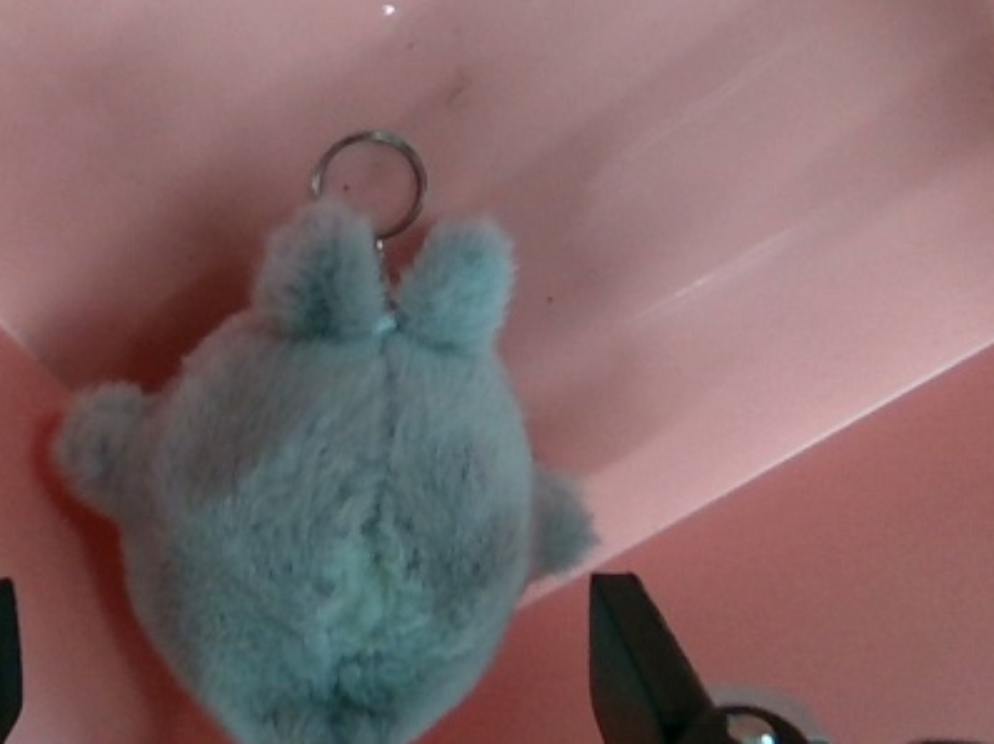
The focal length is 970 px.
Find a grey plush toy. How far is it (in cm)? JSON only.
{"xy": [330, 500], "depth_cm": 16.7}
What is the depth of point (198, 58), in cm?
19.8
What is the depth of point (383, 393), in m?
0.177
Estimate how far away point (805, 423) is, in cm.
24.3
